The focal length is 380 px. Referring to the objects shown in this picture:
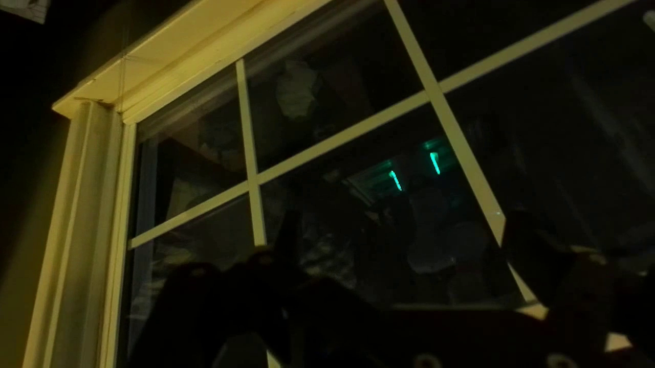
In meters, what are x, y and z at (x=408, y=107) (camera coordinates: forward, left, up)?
(0.454, -0.095, 0.095)

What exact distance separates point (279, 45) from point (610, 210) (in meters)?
0.509

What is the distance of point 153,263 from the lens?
568mm

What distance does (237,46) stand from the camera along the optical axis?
0.668 metres

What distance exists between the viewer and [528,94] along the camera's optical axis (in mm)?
395

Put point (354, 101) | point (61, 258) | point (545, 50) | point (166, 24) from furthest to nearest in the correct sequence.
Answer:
point (166, 24) → point (61, 258) → point (354, 101) → point (545, 50)

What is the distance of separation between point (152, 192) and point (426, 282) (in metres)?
0.489

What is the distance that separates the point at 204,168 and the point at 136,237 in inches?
6.03

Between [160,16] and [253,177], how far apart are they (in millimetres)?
433

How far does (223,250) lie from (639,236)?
1.473 ft

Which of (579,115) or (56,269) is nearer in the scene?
(579,115)

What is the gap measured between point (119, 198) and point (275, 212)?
329 mm

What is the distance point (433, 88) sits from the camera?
1.456 ft

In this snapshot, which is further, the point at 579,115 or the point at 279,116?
the point at 279,116

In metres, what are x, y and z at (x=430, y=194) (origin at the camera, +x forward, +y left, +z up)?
(0.400, -0.106, -0.010)

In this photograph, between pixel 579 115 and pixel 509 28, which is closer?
pixel 579 115

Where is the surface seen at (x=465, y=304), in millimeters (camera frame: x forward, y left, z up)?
(345, -124, -110)

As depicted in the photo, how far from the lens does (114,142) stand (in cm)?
70.5

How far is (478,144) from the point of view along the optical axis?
392mm

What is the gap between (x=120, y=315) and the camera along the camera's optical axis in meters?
0.532

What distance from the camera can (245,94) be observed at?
0.610 metres

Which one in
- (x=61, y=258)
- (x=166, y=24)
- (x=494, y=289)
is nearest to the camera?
(x=494, y=289)

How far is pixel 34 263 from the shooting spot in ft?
2.018
